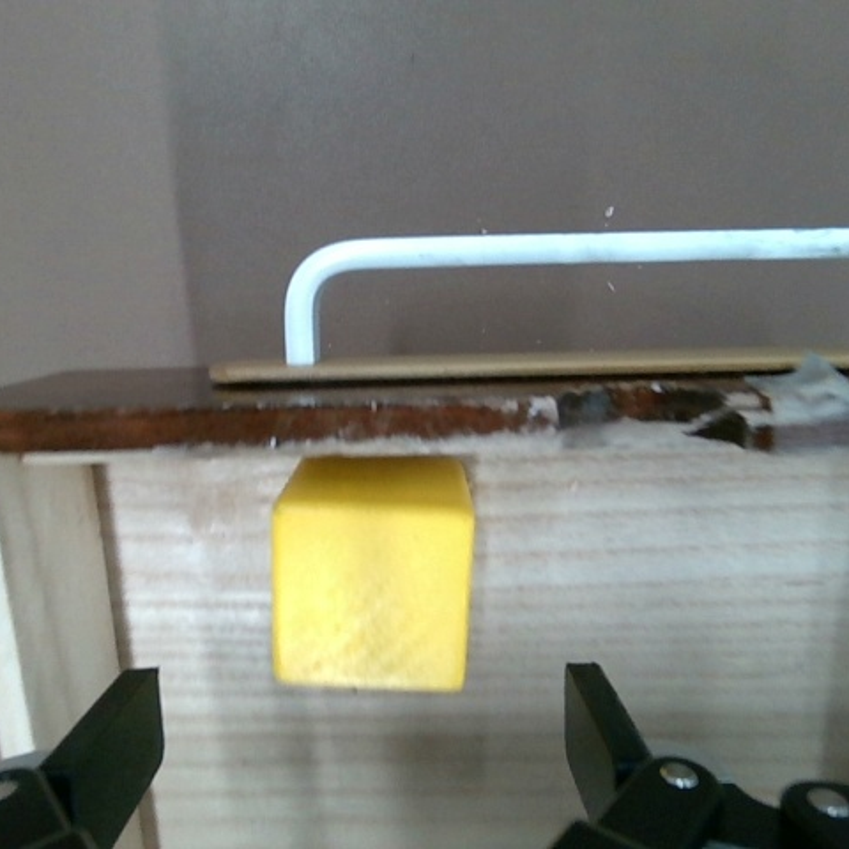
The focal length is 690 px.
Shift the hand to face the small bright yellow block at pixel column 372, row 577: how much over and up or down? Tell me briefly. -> Move 0.2 cm to the right and 2.5 cm up.
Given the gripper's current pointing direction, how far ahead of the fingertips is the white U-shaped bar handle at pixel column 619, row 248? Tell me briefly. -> Roughly 0.9 cm.
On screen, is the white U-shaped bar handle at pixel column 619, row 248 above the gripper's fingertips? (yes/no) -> Yes.
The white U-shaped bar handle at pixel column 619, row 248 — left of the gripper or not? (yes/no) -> No
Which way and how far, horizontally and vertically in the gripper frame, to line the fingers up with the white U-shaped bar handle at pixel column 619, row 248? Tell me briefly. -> You'd move 6.1 cm to the right and 10.2 cm up.
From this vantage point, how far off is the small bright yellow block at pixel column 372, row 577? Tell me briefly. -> Maybe 16.0 cm.
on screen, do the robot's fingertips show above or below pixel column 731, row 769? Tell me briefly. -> The robot's fingertips appear above pixel column 731, row 769 in the picture.
